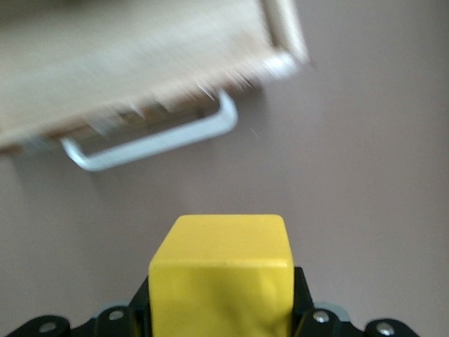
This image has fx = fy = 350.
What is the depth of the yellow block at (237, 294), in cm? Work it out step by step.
True size ≈ 5.1 cm
Endpoints: (150, 294), (292, 294)
Apparent size = 292 - 150 = 142 px
Depth = focal length * true size / apparent size = 350 * 5.1 / 142 = 12.6 cm
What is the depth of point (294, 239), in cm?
54.1
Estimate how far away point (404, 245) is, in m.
0.564
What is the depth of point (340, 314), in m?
0.563
